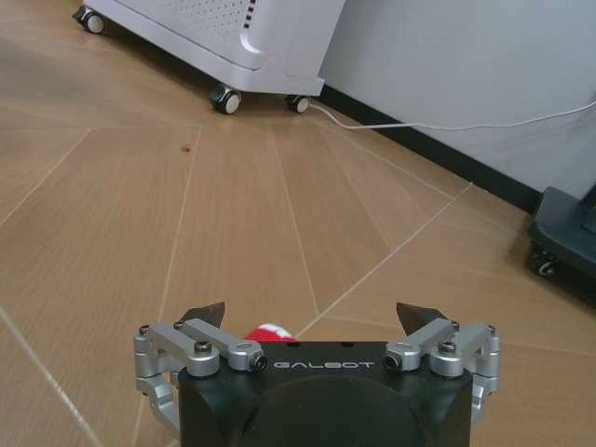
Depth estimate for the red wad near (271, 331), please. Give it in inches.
10.7 in
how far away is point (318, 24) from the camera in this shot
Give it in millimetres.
787 mm
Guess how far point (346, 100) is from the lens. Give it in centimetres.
113.2 cm
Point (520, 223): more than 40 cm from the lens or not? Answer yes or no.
yes
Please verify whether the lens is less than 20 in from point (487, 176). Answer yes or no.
no
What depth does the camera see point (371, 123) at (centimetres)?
110.2 cm
